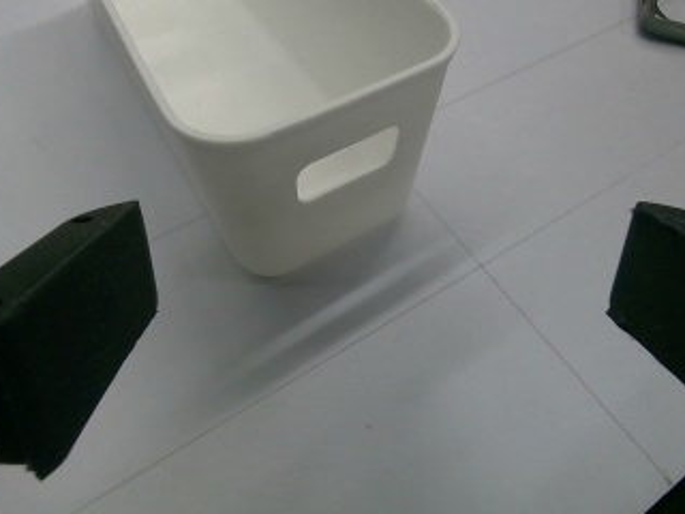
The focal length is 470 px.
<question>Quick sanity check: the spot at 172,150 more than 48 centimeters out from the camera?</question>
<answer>no</answer>
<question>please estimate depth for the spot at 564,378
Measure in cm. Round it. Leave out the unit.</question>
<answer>19</answer>
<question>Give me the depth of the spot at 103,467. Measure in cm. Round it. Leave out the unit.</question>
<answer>17</answer>
